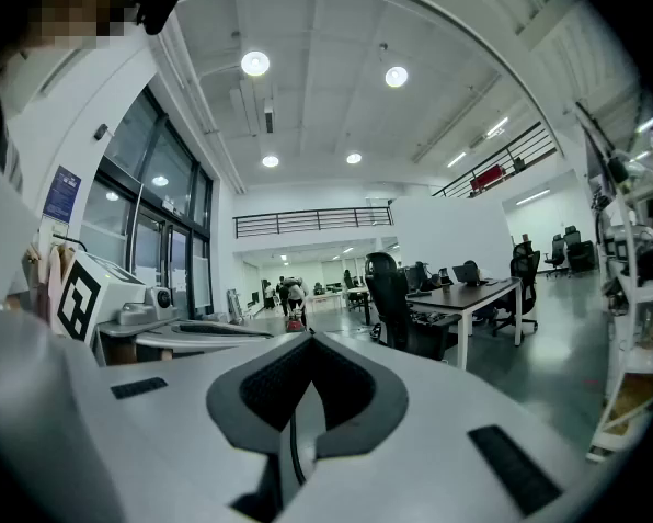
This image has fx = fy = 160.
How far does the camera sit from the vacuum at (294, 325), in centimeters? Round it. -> Somewhere near 262 centimeters.
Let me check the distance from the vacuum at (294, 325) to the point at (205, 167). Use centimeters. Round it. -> Around 492 centimeters, point to point.
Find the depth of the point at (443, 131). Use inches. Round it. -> It's 193 inches away.
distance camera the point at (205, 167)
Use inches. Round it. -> It's 145 inches away.
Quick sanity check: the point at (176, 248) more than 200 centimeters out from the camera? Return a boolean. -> True
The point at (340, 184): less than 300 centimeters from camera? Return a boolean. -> False
